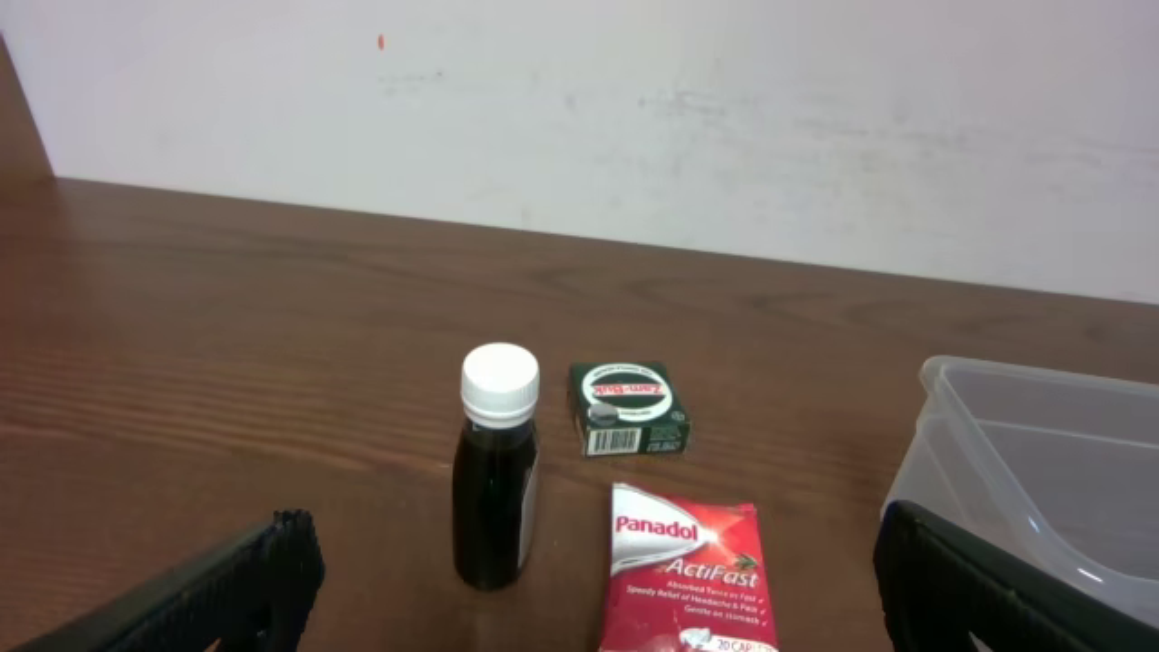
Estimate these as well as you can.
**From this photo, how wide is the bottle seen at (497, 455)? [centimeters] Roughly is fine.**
roughly 3 cm

